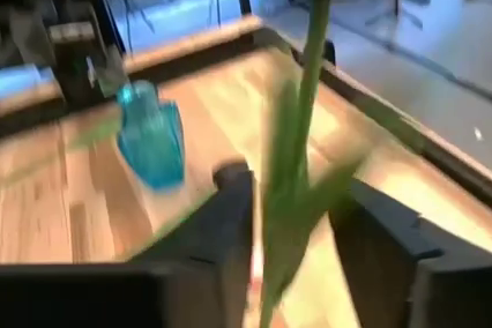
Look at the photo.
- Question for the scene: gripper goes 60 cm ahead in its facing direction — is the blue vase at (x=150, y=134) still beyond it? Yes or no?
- no
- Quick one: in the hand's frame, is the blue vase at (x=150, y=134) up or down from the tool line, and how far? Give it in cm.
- down 10.3 cm
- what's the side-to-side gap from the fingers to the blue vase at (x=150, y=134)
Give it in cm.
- left 13.4 cm
